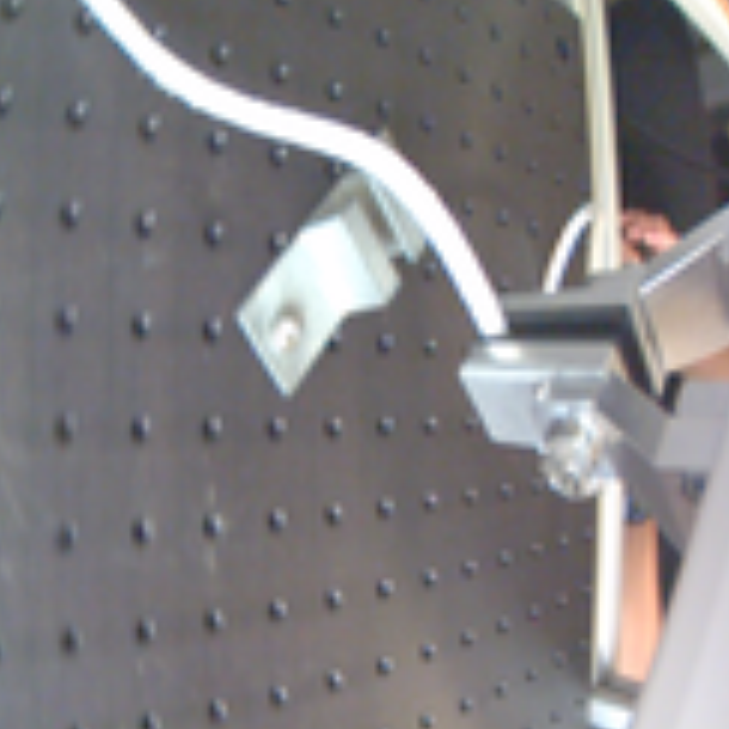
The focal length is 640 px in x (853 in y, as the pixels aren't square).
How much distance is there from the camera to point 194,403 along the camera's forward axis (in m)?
0.20

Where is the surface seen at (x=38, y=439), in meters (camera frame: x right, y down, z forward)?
(-0.097, 0.017, 0.172)

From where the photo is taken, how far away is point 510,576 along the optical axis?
29.5 cm

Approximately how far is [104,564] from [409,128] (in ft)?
0.58

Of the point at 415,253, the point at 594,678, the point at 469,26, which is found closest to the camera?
the point at 415,253

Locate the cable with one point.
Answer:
(427, 200)

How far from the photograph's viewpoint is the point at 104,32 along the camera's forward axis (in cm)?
18.6

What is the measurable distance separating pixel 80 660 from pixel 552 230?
0.878 feet

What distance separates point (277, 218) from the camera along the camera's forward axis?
0.735 feet

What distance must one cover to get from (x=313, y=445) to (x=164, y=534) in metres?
0.06

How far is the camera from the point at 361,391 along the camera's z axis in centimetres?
24.4

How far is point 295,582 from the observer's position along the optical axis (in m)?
0.22

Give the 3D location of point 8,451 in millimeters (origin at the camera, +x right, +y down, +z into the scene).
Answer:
(-104, 19, 167)

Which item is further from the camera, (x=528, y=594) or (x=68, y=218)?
(x=528, y=594)

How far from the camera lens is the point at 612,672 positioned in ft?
1.23

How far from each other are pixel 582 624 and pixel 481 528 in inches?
4.01

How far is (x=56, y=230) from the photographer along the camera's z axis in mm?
177

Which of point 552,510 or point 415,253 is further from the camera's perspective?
point 552,510
